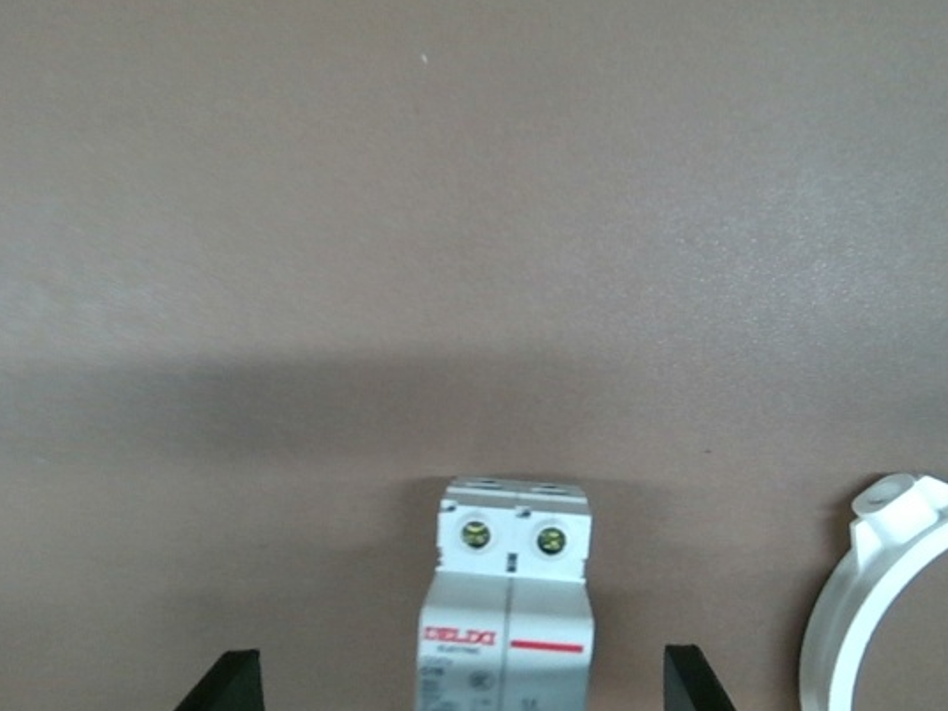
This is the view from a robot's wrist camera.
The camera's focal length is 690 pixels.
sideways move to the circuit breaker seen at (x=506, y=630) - 1 centimeter right
